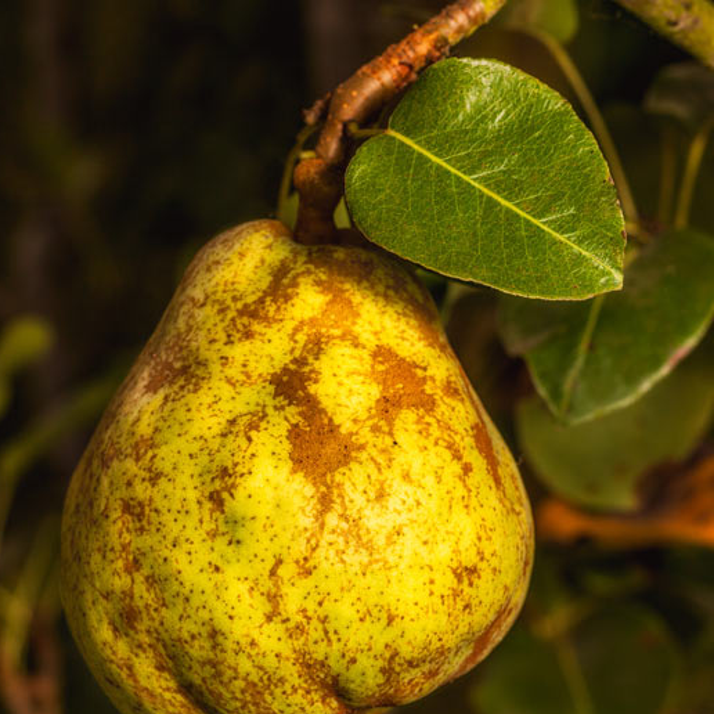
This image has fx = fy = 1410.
How wide do my fingers need to spread to hold the green leaf at [490, 186]? -> 3.7 centimeters.
The leaf midrib at [501, 202] — real length? -> 4.9 centimeters.
distance camera the pear at [291, 502] -> 23.8 centimeters.
